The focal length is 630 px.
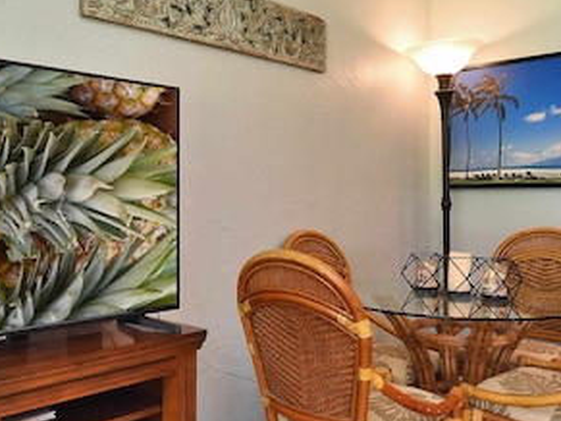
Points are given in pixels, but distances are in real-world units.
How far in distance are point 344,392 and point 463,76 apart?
2.52 m

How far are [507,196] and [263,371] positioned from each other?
7.16ft

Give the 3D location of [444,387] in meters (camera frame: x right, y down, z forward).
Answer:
(0.60, 0.65, 2.38)

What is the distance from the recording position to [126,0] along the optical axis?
2.22 meters

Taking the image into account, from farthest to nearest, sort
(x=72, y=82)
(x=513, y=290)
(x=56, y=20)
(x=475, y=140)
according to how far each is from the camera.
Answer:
1. (x=475, y=140)
2. (x=513, y=290)
3. (x=56, y=20)
4. (x=72, y=82)

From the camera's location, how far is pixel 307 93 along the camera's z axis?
3.01 meters

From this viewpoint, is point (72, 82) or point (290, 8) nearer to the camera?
point (72, 82)

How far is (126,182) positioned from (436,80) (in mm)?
2411

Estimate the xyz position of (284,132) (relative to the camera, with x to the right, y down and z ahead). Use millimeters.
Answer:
(10, -354, 2878)

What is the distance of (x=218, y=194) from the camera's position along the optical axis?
2543 mm

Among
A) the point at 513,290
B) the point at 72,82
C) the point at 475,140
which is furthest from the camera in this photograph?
the point at 475,140

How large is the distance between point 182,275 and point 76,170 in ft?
2.75

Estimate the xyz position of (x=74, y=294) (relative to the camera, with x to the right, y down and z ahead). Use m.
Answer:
(-0.56, 0.23, 1.65)

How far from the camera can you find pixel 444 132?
3.39m

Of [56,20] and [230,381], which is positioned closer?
[56,20]

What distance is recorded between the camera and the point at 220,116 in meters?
2.58

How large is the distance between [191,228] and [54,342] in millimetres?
880

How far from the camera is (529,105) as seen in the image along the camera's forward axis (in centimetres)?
347

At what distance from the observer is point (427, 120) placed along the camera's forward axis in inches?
152

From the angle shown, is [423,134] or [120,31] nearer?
[120,31]

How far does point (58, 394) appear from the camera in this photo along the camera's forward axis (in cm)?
146

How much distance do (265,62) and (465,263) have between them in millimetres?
1192

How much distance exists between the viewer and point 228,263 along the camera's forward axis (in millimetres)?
2597
